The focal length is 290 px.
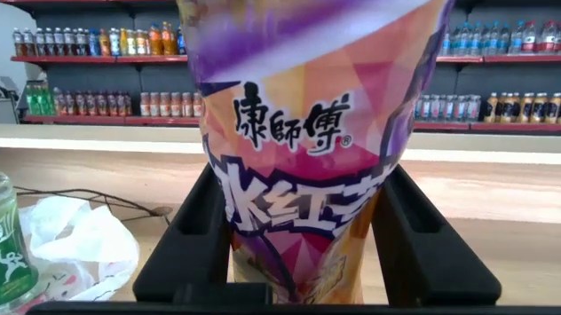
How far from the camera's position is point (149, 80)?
6.858ft

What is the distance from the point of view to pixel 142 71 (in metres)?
2.063

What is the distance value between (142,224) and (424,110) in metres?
1.767

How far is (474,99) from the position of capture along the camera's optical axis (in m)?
1.777

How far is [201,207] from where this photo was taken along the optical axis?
0.095 m

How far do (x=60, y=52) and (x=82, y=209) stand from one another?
76.56 inches

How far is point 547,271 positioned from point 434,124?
134.0cm

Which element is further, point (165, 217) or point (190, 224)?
point (165, 217)

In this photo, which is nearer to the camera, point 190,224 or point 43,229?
point 190,224

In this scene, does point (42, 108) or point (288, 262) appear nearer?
point (288, 262)

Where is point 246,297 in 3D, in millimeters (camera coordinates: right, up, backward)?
(-7, -30, -61)

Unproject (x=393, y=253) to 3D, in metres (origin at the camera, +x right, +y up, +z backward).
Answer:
(0.034, -0.029, -0.088)

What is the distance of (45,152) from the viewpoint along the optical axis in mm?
665

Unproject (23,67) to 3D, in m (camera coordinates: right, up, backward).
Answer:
(-1.638, 0.573, -1.841)

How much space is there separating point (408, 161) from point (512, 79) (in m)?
1.889

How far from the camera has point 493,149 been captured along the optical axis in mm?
473

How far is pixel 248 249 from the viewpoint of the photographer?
0.091 metres

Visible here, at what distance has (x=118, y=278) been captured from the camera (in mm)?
348

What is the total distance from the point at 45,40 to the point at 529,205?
238.9 cm

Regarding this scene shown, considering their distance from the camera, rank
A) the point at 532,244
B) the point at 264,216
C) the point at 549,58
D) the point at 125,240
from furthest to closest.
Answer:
the point at 549,58
the point at 532,244
the point at 125,240
the point at 264,216

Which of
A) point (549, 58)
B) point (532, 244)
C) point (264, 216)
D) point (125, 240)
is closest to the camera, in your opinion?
point (264, 216)

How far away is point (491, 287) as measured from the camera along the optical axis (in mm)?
66

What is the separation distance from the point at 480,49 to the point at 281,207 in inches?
83.45
